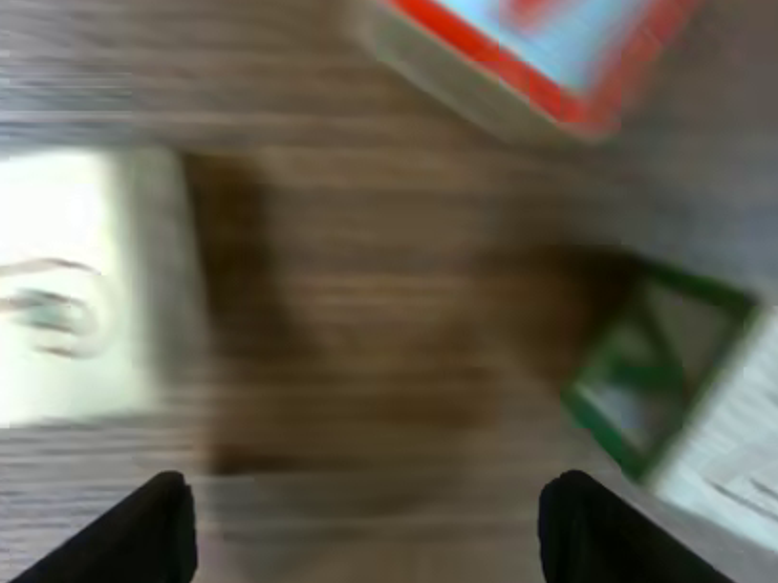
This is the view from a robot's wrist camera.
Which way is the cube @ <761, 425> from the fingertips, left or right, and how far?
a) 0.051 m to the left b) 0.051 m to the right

b)

